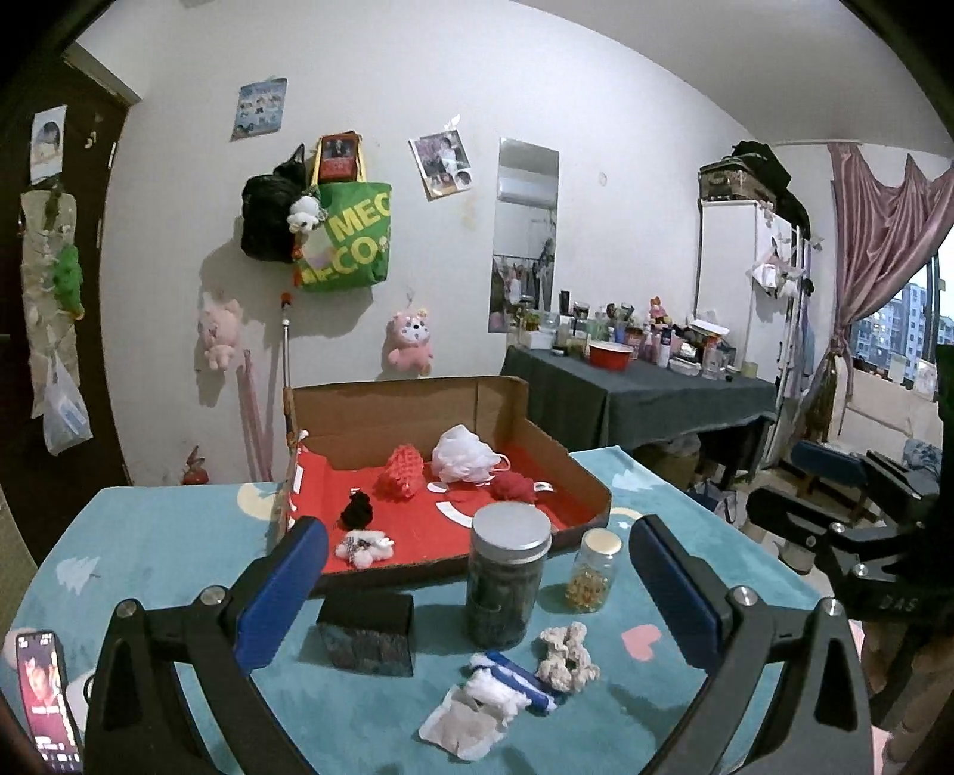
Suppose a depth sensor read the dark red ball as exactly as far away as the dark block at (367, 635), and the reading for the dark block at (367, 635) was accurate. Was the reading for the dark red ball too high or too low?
Too low
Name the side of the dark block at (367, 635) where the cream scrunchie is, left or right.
Right
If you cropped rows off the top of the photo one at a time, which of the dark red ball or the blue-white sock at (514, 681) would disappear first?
The dark red ball
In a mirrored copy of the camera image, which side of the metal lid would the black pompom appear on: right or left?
Right
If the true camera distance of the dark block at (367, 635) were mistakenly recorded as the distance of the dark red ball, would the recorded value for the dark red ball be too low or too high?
Too low
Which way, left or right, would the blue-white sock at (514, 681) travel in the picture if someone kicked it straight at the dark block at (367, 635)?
Left
